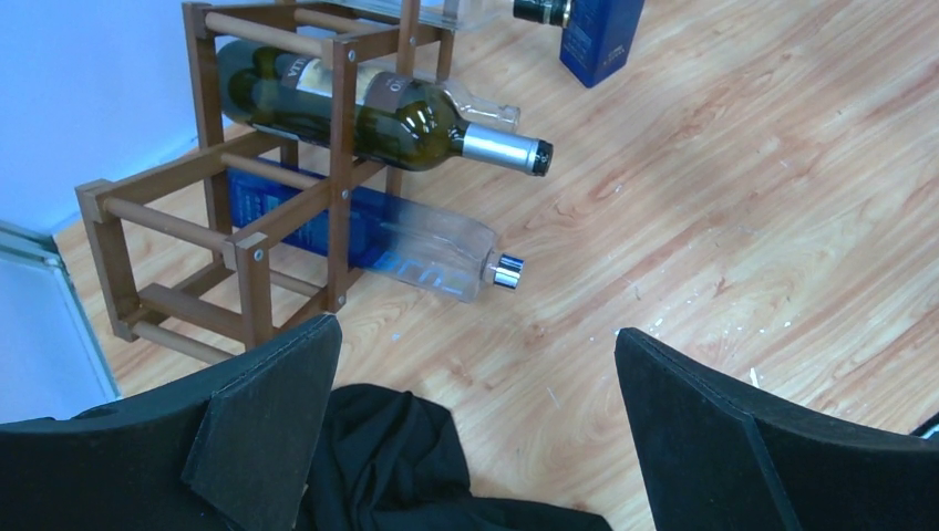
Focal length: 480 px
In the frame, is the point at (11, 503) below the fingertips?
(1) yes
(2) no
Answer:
1
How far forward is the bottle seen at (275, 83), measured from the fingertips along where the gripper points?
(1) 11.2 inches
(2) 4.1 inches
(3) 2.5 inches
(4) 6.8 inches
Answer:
1
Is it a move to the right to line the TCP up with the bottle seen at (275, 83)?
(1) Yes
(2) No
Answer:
2
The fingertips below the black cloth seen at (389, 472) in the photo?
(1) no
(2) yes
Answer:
1
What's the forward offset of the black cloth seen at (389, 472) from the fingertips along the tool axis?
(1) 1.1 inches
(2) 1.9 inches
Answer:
2
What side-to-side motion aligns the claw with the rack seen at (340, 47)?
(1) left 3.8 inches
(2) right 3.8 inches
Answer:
1
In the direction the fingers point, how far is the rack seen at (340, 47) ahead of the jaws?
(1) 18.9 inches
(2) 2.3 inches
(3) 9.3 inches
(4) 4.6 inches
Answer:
3
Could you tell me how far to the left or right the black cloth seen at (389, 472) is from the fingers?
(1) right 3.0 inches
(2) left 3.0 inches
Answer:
2
